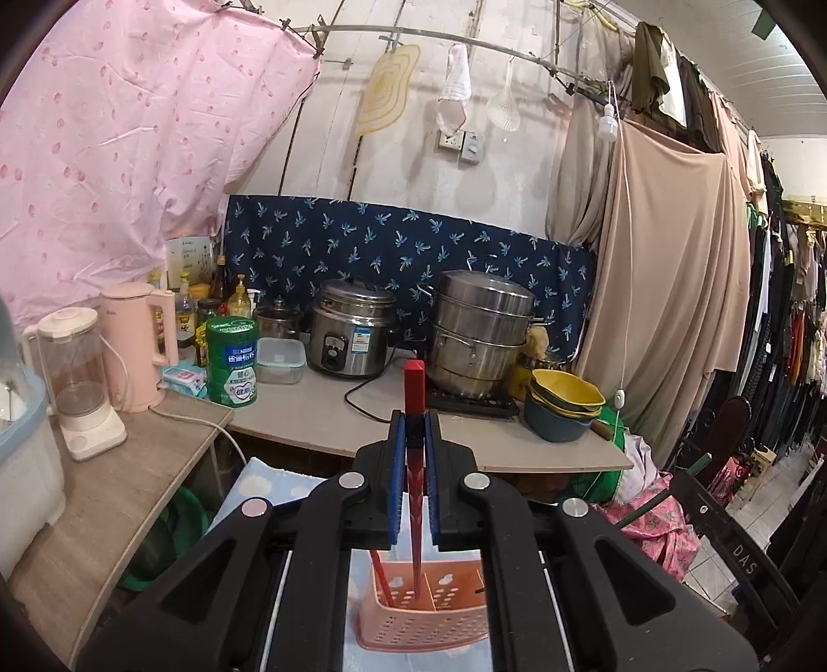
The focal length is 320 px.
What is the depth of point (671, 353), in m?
0.997
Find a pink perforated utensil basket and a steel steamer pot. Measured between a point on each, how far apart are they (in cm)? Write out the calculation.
Pink perforated utensil basket: pixel (449, 605), depth ≈ 30.0 cm
Steel steamer pot: pixel (480, 318), depth ≈ 77.9 cm
Difference across the image ≈ 41.0 cm
Depth difference = 77.9 − 30.0 = 47.9 cm
Total distance = √(difference across the image² + depth difference²) = √(41.0² + 47.9²) = 63.1 cm
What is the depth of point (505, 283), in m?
0.808
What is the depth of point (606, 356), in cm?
106.5
